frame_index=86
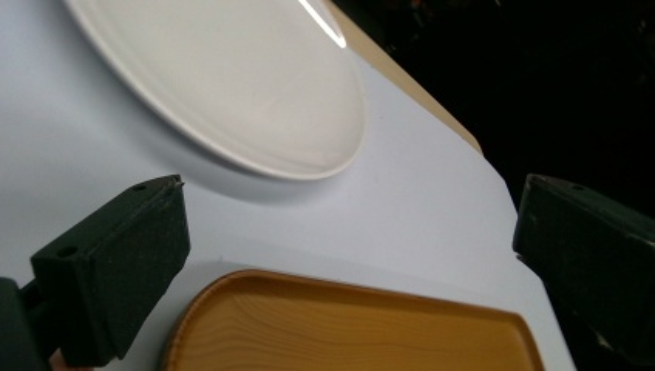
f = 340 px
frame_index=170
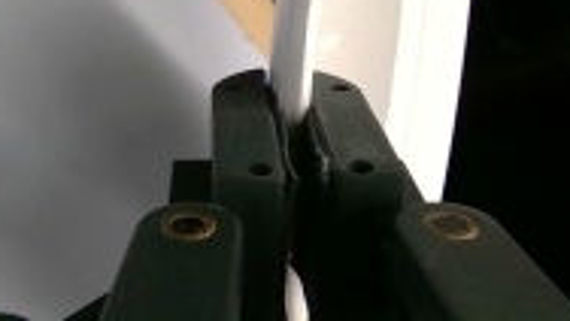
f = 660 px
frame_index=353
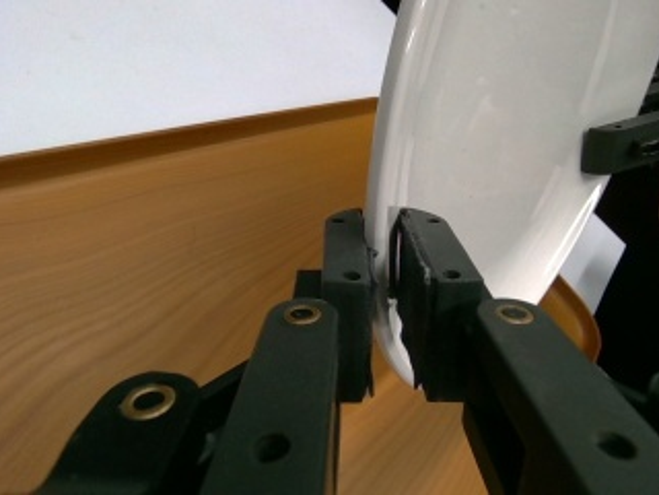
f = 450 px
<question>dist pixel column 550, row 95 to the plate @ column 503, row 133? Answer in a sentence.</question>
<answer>The Euclidean distance from pixel column 550, row 95 to the plate @ column 503, row 133 measures 31 mm.</answer>
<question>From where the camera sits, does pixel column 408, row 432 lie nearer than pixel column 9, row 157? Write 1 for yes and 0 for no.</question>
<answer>0</answer>
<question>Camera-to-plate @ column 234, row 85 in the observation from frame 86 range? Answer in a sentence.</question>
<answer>The distance from the camera to the plate @ column 234, row 85 in the observation from frame 86 is 179 mm.</answer>
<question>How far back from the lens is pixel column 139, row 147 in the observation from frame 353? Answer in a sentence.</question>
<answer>Looking through the camera, pixel column 139, row 147 in the observation from frame 353 is about 228 mm away.</answer>
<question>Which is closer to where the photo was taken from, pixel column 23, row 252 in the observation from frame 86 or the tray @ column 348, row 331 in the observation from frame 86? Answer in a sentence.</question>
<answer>Pixel column 23, row 252 in the observation from frame 86 and the tray @ column 348, row 331 in the observation from frame 86 differ in depth, and the closer of them is pixel column 23, row 252 in the observation from frame 86.</answer>
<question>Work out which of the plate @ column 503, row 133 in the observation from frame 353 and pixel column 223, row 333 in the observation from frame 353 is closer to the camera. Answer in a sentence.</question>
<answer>Measured from the camera, the closer of the plate @ column 503, row 133 in the observation from frame 353 and pixel column 223, row 333 in the observation from frame 353 is the plate @ column 503, row 133 in the observation from frame 353.</answer>
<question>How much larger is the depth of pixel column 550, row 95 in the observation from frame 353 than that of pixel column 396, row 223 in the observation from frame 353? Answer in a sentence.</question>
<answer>Along the optical axis, pixel column 550, row 95 in the observation from frame 353 is offset behind pixel column 396, row 223 in the observation from frame 353 by 66 mm.</answer>
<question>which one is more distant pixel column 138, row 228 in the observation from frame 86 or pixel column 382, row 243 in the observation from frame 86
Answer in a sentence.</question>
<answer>Comparing pixel column 138, row 228 in the observation from frame 86 with pixel column 382, row 243 in the observation from frame 86, the object at greater depth is pixel column 382, row 243 in the observation from frame 86.</answer>
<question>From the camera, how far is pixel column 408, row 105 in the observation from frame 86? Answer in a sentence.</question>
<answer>Pixel column 408, row 105 in the observation from frame 86 appears at a camera distance of 375 mm.</answer>
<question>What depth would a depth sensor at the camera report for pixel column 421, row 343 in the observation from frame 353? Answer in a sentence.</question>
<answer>The z-distance from the camera to pixel column 421, row 343 in the observation from frame 353 is 85 mm.</answer>
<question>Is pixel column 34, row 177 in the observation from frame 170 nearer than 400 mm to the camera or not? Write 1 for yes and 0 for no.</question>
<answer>1</answer>
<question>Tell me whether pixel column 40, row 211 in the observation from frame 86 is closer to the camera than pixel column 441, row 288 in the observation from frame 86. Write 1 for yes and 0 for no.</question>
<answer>1</answer>
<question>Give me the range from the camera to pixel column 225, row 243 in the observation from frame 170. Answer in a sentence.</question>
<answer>The distance from the camera to pixel column 225, row 243 in the observation from frame 170 is 71 mm.</answer>
